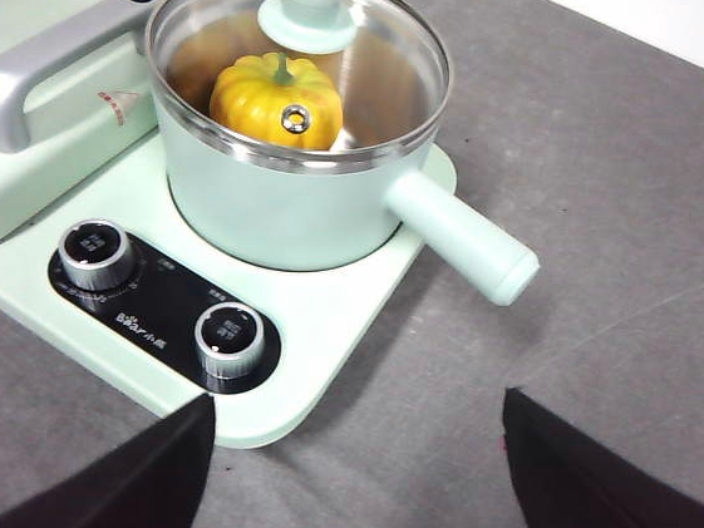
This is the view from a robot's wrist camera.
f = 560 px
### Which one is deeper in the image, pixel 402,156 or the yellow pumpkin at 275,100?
The yellow pumpkin at 275,100

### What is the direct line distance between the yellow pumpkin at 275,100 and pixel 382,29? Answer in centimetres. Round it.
8 centimetres

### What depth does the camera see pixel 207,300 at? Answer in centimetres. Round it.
30 centimetres

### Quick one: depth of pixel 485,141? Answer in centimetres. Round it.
51 centimetres

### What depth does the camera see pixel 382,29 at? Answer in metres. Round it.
0.34 metres

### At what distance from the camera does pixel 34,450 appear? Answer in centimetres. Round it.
30 centimetres

